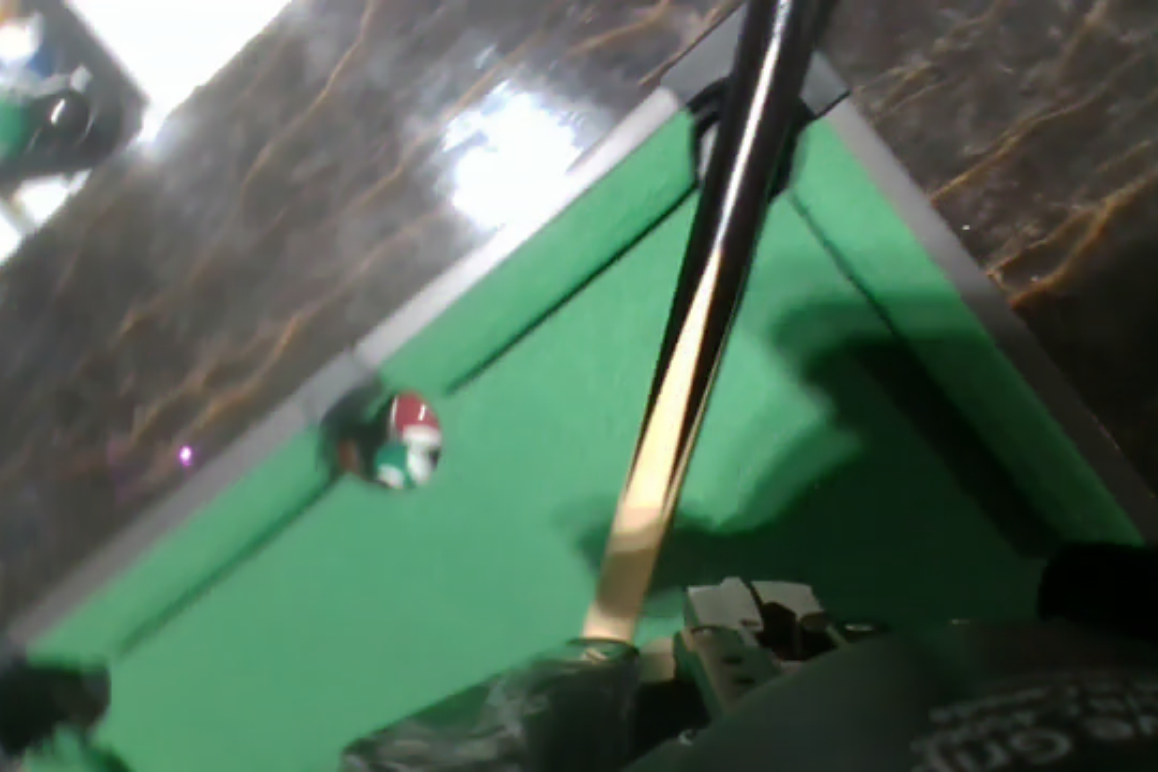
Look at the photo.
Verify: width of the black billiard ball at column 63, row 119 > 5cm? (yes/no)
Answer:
No.
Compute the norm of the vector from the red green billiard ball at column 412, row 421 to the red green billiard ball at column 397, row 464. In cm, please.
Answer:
Approx. 1.6cm.
